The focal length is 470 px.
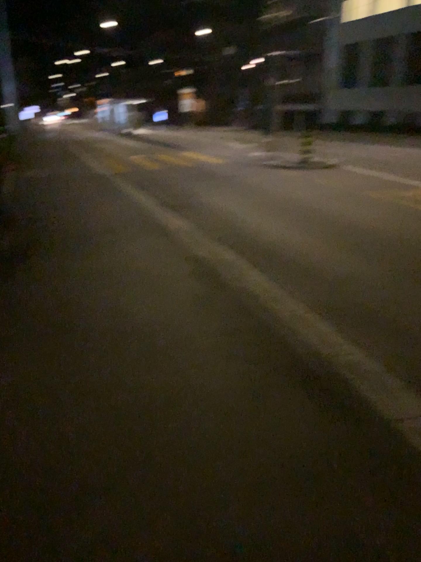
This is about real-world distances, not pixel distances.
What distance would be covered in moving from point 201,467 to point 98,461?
0.47 meters

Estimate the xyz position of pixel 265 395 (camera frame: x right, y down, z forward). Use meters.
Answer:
(0.32, 0.69, 2.70)

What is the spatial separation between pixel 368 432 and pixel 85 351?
1.82 meters

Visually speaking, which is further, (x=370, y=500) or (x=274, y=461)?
(x=274, y=461)

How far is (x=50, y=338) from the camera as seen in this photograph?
3303 millimetres

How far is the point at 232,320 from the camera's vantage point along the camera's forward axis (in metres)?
3.75

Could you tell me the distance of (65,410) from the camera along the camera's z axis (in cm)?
249

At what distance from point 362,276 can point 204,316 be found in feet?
6.67

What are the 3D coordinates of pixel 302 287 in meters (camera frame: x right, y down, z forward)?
(0.91, 0.12, 4.62)

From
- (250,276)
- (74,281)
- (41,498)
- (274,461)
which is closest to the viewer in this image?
(41,498)

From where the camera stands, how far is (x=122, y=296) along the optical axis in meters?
4.12

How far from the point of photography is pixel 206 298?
4191 mm

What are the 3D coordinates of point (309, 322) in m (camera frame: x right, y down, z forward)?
(0.81, 0.39, 3.84)

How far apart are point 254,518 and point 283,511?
4.9 inches

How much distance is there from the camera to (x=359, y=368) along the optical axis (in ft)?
10.2

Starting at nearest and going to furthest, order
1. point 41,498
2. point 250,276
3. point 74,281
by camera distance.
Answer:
point 41,498
point 74,281
point 250,276

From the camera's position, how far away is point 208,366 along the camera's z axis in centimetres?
301

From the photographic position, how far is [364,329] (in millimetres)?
3828

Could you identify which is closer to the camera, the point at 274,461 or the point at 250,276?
the point at 274,461

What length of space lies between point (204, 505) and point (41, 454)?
796 millimetres

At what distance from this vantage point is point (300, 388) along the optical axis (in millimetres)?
2779

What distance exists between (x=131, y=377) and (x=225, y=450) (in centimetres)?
84
